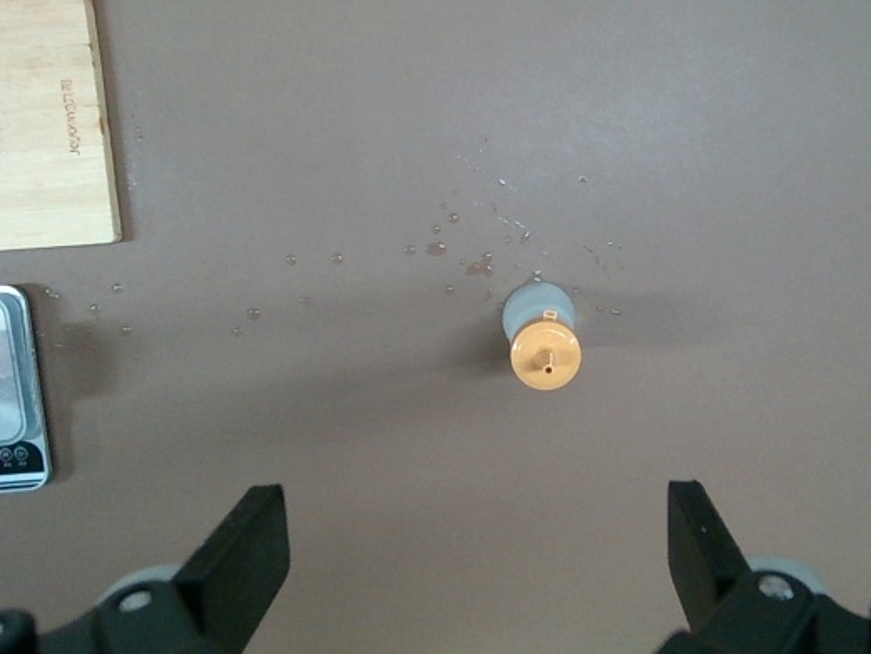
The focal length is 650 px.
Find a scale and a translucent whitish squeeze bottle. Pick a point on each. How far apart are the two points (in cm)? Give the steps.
Scale: pixel (14, 424), depth ≈ 61.4 cm
Translucent whitish squeeze bottle: pixel (539, 310), depth ≈ 53.0 cm
Difference in the image plane ≈ 51.4 cm
Depth difference = 61.4 - 53.0 = 8.4 cm
Straight-line distance = √(difference in the image plane² + depth difference²) = √(51.4² + 8.4²) = 52.1 cm
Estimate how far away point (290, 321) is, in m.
0.643
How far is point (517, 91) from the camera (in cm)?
62.4
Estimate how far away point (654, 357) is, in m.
0.651
